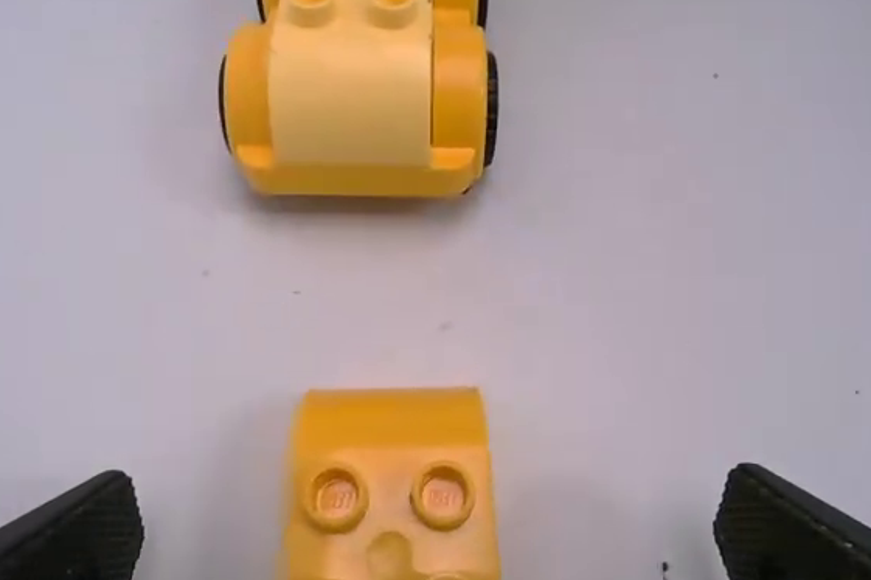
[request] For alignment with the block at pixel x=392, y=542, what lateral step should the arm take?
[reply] Left by 0.2 inches
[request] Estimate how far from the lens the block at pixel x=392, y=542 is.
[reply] 3.4 inches
